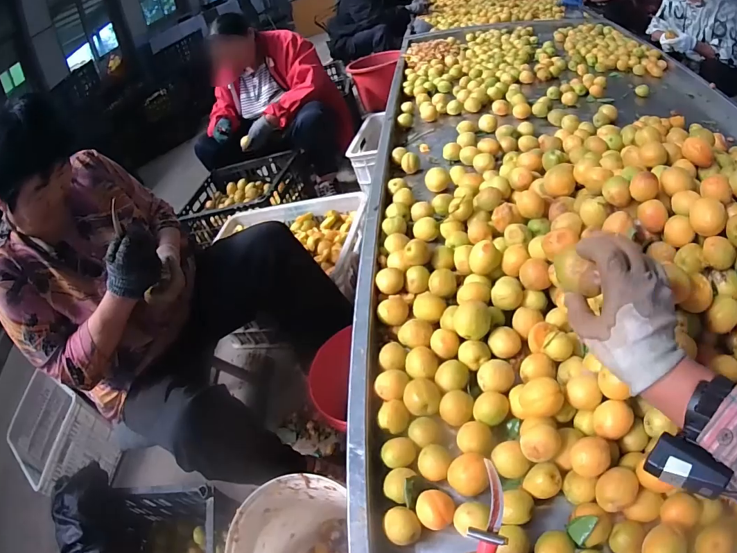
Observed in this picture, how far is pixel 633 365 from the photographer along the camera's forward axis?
0.284 m

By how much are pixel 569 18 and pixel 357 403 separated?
87.24 inches

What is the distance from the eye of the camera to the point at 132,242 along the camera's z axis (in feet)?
1.918

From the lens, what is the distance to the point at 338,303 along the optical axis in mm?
1042

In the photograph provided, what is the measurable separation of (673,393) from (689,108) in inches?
48.82

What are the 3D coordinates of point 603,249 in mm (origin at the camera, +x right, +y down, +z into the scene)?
(185, -26, 305)

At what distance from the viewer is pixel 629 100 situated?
1043mm

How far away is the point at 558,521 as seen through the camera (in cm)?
38.9

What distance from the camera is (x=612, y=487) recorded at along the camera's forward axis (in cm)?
33.4

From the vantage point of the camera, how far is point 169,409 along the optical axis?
592mm

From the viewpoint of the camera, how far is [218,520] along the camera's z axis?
2.258 ft

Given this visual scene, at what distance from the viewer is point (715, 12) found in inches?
42.45

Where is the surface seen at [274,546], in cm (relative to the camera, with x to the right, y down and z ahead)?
(-21.4, 48.1, 67.4)

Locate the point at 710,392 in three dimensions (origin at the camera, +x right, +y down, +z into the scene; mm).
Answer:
(252, 84, 234)
